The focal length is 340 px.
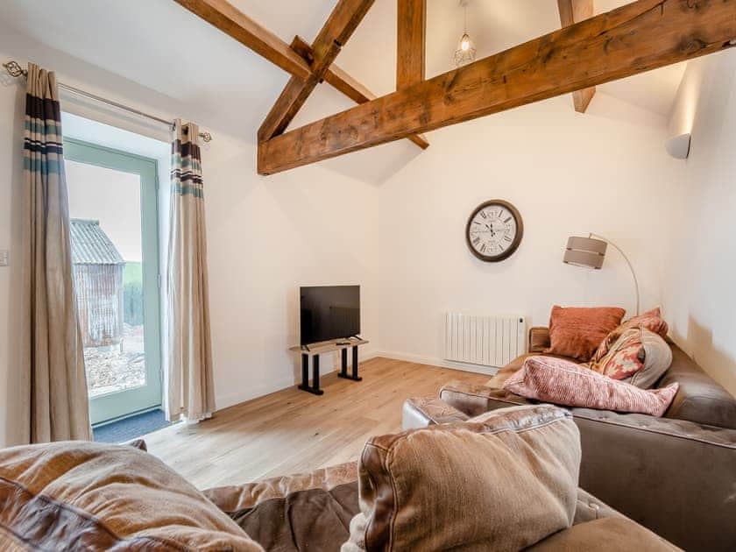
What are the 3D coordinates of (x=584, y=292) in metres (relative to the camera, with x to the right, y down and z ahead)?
(2.27, 0.17, 3.54)

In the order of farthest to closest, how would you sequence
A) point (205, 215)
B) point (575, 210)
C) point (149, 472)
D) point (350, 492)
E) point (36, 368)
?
point (575, 210) → point (205, 215) → point (36, 368) → point (350, 492) → point (149, 472)

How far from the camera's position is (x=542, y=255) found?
12.4 feet

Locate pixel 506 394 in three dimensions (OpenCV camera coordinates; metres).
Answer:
(0.59, 0.51, 1.44)

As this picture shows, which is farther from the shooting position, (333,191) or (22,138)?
(333,191)

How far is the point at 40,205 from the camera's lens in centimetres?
194

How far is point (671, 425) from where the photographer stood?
4.01 ft

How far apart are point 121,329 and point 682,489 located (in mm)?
3509

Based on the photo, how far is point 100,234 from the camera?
2658mm

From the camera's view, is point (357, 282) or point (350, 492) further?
point (357, 282)

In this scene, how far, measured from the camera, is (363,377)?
4004mm

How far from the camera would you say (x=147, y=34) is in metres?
2.23

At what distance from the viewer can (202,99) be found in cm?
276

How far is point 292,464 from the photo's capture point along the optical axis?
86.6 inches

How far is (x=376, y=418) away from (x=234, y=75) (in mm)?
3063

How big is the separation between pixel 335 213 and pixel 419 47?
2.24 m

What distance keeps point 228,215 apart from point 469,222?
2.75 meters

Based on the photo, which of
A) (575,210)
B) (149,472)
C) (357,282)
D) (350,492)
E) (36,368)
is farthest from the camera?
(357,282)

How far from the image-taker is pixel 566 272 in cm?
364

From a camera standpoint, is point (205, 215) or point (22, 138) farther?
point (205, 215)

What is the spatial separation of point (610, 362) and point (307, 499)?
1.70 meters

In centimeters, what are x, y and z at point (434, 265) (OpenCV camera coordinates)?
(88, -15, 451)

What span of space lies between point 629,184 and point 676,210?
525mm
